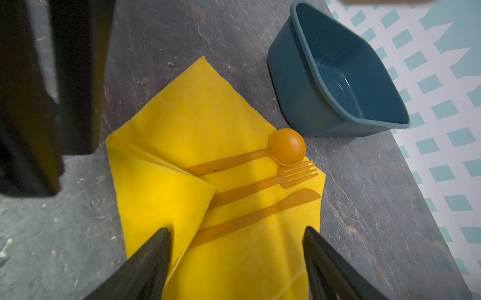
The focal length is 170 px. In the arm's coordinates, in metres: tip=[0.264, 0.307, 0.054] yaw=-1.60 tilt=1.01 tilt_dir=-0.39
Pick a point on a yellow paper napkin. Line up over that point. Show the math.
Yellow paper napkin: pixel (182, 121)
Going straight down, the gripper lands at: (208, 237)
Gap right in the picture ≈ -0.030 m
Gap up in the picture ≈ 0.084 m
Picture right, in the arm's axes = (cos(yaw), sin(yaw)) = (cos(-1.60), sin(-1.60)) = (-0.029, -1.000)
Picture up, in the arm's axes = (-sin(yaw), cos(yaw)) = (1.000, -0.029)
Move = gap right × picture right + gap up × picture up = -0.030 × (-0.029, -1.000) + 0.084 × (1.000, -0.029) = (0.085, 0.028) m
Goal = tip + move = (0.264, 0.307) + (0.085, 0.028) = (0.349, 0.335) m
Length of the move = √(0.085² + 0.028²) = 0.089 m
Lined up to begin with (within 0.02 m)? 0.089 ≥ 0.02, so no
